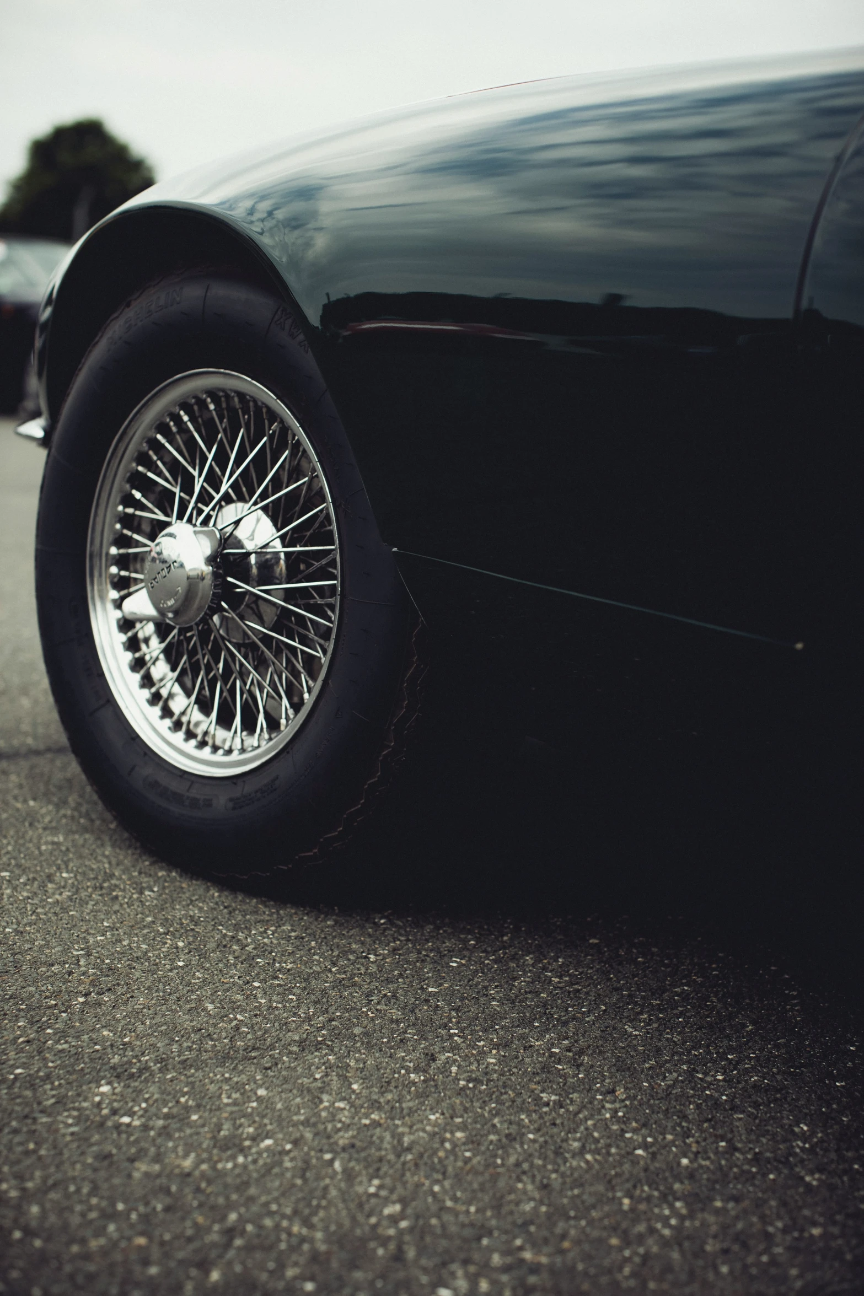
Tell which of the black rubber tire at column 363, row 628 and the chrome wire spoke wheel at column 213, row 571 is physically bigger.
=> The black rubber tire
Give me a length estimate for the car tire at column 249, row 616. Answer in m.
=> 0.65 m
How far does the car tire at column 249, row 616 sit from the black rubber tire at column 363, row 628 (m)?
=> 0.20 m
